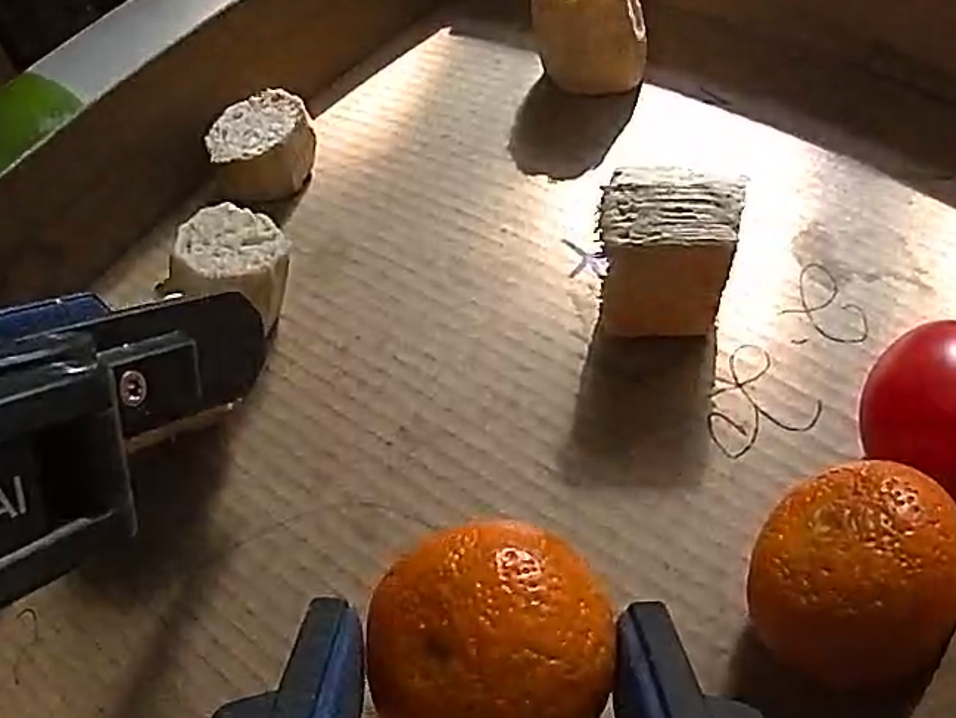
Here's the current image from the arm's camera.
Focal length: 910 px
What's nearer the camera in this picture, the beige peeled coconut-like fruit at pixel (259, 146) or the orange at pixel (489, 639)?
orange
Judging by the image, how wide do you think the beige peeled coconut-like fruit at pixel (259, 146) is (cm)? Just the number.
2.4
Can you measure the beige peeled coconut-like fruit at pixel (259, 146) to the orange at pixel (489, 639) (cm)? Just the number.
13.6
